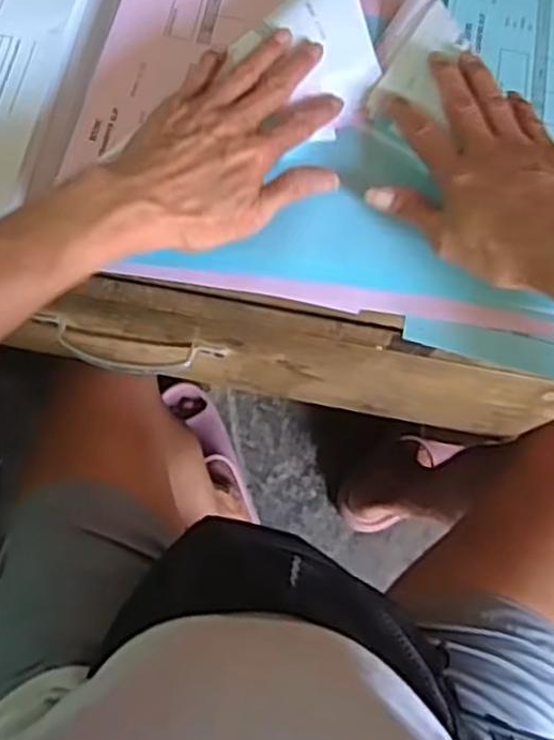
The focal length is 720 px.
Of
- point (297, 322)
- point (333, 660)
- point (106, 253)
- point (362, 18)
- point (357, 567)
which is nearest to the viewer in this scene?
point (106, 253)

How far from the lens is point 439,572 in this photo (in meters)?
0.728

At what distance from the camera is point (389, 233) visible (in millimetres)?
467

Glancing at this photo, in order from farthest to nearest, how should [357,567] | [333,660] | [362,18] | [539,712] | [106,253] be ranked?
1. [357,567]
2. [539,712]
3. [362,18]
4. [333,660]
5. [106,253]

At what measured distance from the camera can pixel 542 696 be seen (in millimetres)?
630

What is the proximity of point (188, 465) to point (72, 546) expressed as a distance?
1.034 ft

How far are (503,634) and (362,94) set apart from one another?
1.414ft

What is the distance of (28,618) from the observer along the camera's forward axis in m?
0.647

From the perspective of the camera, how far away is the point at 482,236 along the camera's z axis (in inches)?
16.57

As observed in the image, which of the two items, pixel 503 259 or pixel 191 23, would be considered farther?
pixel 191 23

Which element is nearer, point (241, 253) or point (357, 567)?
point (241, 253)

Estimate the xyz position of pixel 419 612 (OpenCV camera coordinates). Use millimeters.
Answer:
(117, 189, 691)

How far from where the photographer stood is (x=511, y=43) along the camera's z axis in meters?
0.533

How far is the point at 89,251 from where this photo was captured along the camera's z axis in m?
0.382

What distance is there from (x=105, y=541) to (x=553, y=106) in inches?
19.84

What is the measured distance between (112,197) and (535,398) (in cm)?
40.3

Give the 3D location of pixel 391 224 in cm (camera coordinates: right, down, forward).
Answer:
(7.4, -9.7, 46.4)

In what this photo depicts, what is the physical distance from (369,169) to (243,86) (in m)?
0.105

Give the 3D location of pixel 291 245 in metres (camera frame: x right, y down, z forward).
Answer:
(0.009, -0.084, 0.471)

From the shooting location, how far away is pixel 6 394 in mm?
1230

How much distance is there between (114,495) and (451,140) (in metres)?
0.417

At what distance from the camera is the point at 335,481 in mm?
1273

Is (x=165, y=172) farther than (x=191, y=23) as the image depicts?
No
